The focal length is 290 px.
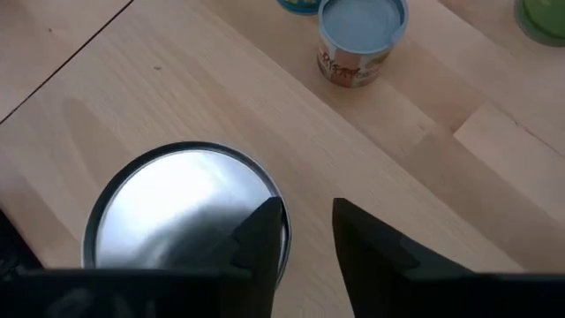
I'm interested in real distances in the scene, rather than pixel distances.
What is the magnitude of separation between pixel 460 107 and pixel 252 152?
0.183 metres

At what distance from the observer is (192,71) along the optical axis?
22.2 centimetres

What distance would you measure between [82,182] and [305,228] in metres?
0.168

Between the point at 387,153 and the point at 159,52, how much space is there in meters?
0.204

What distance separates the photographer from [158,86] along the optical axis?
8.71 inches

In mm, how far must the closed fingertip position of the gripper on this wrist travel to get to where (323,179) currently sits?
90

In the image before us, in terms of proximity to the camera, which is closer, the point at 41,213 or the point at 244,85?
the point at 244,85

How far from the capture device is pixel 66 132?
220mm

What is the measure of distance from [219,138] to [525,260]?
0.250 meters

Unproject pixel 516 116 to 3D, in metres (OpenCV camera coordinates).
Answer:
(0.198, -0.035, 0.237)

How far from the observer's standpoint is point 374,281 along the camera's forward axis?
0.067 meters

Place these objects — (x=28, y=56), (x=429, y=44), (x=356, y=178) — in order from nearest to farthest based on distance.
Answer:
1. (x=356, y=178)
2. (x=429, y=44)
3. (x=28, y=56)

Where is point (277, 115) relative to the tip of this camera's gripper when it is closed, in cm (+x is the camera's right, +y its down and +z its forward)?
(-1.3, -5.0, 10.0)

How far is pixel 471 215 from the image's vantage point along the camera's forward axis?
22.5cm

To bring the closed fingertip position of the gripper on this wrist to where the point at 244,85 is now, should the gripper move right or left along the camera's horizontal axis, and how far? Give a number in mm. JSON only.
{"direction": "left", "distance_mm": 39}

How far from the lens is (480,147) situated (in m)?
0.235

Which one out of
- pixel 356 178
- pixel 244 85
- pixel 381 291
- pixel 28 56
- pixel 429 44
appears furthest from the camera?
pixel 28 56

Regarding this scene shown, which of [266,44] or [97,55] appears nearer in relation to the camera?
[97,55]

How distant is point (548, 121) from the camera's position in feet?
0.768

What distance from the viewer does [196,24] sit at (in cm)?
23.0

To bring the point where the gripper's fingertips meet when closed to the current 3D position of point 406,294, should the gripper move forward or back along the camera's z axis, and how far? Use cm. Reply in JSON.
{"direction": "back", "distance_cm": 5.6}

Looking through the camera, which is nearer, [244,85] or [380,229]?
[380,229]

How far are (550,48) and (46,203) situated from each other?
0.430 metres

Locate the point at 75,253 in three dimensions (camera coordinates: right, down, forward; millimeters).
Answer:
(-183, 85, 250)

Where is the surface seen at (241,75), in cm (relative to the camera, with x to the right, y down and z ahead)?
(-3.1, -6.3, 21.8)

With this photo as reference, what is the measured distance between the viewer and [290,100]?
211 millimetres

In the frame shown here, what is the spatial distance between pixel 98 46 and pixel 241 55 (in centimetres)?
12.1
